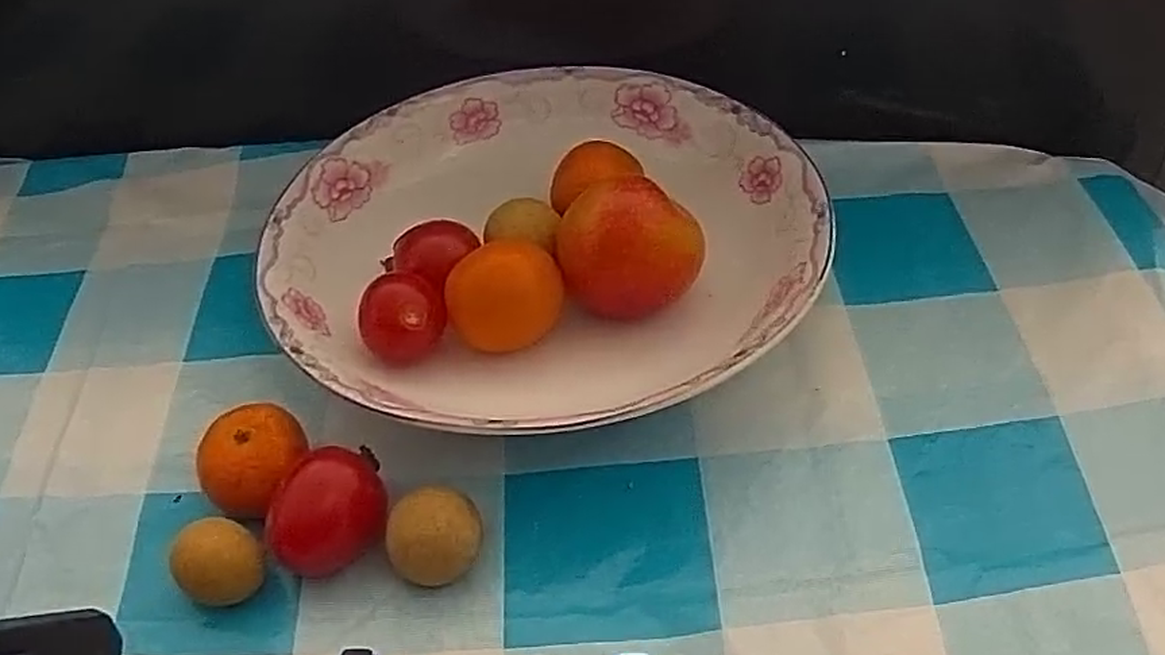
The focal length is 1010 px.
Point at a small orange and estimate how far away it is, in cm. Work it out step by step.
Position in the image: (251, 447)
Opposite edges: (213, 503), (280, 405)
Apparent size = sqrt((280 - 213)^2 + (503 - 405)^2) = 119 px
True size ≈ 3.4 cm
Depth = focal length * true size / apparent size = 1010 * 3.4 / 119 = 28.9 cm
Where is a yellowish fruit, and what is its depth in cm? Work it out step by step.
Position in the image: (213, 557)
Opposite edges: (216, 517), (216, 607)
Apparent size = 607 - 517 = 90 px
True size ≈ 2.4 cm
Depth = focal length * true size / apparent size = 1010 * 2.4 / 90 = 26.9 cm
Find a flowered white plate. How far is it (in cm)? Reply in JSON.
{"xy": [462, 149], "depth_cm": 37.0}
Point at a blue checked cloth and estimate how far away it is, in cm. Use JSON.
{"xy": [1023, 496], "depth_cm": 25.4}
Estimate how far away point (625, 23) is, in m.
0.347
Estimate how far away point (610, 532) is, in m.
0.273
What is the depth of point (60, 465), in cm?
31.4
